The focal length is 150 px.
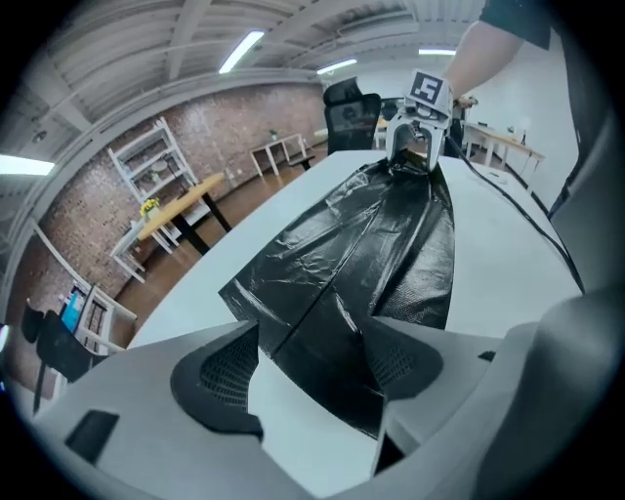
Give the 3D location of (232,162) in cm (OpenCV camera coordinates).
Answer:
(-183.8, -201.0, 303.2)

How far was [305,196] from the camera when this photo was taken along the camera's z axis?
0.987ft

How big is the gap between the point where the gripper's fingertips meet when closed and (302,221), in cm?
16.4

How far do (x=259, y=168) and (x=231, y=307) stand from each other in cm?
416.6

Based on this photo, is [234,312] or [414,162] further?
[414,162]

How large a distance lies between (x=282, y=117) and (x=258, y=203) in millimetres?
3399

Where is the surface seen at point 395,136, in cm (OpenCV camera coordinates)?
(18.5, -23.5, 24.4)

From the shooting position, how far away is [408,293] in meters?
0.121

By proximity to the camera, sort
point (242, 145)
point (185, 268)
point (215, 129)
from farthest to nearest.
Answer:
point (242, 145) > point (215, 129) > point (185, 268)

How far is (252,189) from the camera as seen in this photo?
2955 millimetres

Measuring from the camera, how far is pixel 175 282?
1472 mm

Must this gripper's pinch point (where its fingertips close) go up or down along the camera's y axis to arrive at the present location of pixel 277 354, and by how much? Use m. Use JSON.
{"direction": "down", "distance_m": 0.045}

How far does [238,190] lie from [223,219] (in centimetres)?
212.3

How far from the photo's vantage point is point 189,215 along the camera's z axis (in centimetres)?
251.1

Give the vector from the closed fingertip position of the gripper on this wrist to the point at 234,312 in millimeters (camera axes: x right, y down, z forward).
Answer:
(-95, 24, 42)

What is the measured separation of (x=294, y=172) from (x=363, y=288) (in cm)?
344.0

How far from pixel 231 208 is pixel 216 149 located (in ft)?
5.203

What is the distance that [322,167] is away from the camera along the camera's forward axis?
0.406 metres

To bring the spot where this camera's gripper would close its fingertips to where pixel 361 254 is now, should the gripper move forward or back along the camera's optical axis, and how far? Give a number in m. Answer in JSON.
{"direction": "forward", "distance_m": 0.058}

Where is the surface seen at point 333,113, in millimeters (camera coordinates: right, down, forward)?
(186, -1021, 900)

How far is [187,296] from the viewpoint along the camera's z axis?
0.184 m

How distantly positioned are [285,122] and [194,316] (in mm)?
5294

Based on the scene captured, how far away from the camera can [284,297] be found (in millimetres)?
153

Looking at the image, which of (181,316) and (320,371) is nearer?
(320,371)

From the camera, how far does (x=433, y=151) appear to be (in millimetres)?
201

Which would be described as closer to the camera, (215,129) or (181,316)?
(181,316)

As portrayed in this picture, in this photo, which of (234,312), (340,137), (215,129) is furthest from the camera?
(215,129)
